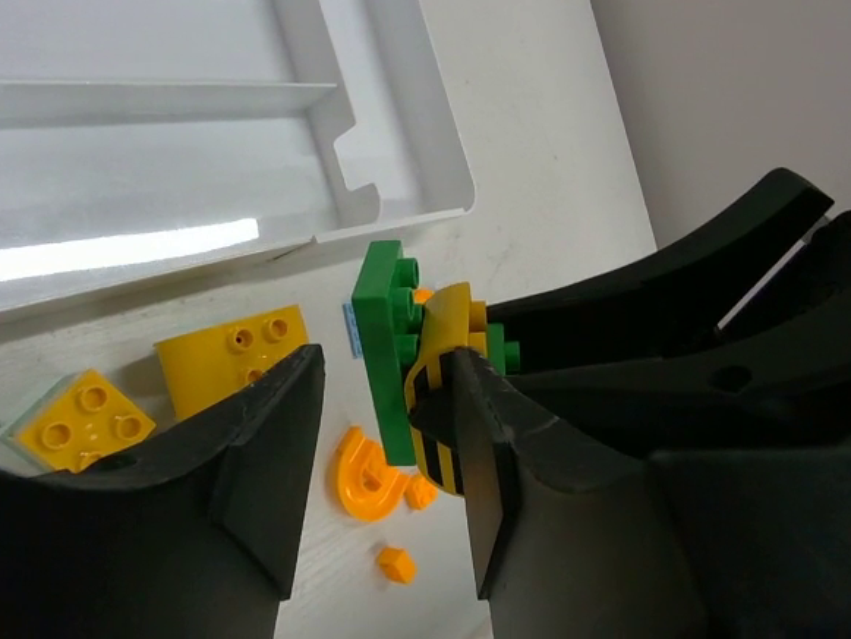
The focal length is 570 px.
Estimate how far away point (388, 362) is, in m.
0.158
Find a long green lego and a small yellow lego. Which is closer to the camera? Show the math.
Long green lego: pixel (390, 317), depth ≈ 15.2 cm
Small yellow lego: pixel (207, 364), depth ≈ 21.3 cm
Compare the depths: 15.2 < 21.3
Closer to the camera: long green lego
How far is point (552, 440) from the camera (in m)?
0.085
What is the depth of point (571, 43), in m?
0.608
